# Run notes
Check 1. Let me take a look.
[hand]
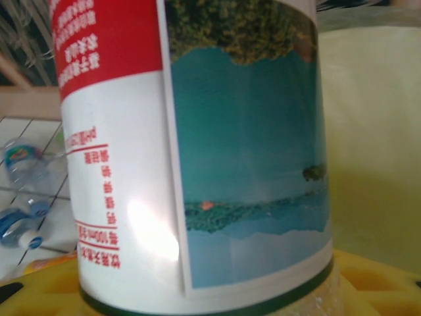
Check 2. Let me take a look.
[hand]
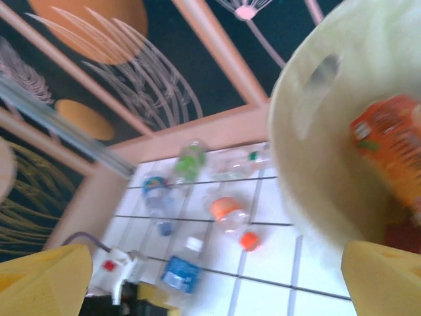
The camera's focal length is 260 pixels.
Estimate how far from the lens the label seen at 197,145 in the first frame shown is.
Looks like 5.0cm.
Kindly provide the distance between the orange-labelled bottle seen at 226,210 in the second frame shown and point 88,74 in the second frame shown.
Approximately 43.6cm.
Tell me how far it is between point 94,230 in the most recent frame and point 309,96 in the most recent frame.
Close to 83.1cm.
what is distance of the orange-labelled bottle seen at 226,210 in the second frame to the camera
48.7cm from the camera.
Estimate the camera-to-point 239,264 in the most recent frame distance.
Point 239,264 in the most recent frame sits about 47.1cm away.
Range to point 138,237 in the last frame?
It's about 68.9cm away.
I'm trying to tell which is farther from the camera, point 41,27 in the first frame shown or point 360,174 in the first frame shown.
Point 41,27 in the first frame shown is the farther one.
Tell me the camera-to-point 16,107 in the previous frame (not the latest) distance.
Somewhere near 66.2cm.
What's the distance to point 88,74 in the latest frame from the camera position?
59.0cm from the camera.
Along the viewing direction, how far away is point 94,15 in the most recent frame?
45.1cm from the camera.
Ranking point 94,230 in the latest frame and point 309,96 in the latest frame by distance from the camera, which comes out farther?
The more distant is point 94,230 in the latest frame.
